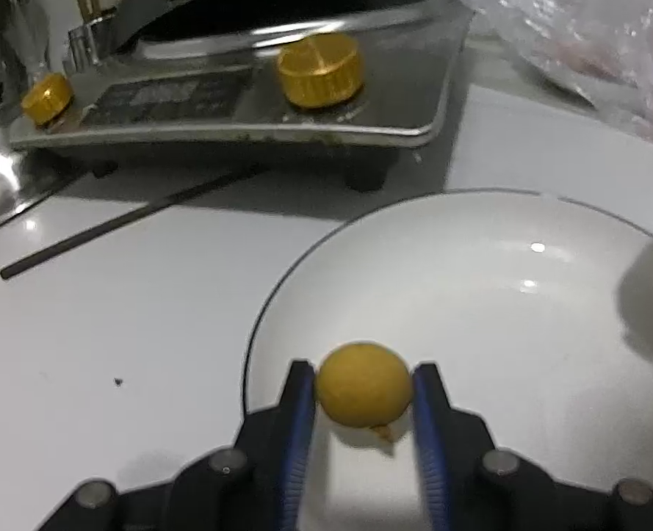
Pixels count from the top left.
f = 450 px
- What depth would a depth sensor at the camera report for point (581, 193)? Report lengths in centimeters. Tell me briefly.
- Somewhere near 23.9 cm.
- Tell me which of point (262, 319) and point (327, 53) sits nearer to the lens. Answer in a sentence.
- Point (262, 319) is in front.
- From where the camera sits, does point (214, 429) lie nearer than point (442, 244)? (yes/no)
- yes
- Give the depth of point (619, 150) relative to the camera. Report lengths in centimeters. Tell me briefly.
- About 27.6 cm from the camera.
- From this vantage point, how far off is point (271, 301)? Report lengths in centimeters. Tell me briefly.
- Around 15.3 cm.
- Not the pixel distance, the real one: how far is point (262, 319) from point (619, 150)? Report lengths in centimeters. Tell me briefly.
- Somewhere around 29.0 cm.
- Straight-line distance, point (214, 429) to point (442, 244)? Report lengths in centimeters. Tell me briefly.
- Around 11.9 cm, point to point.
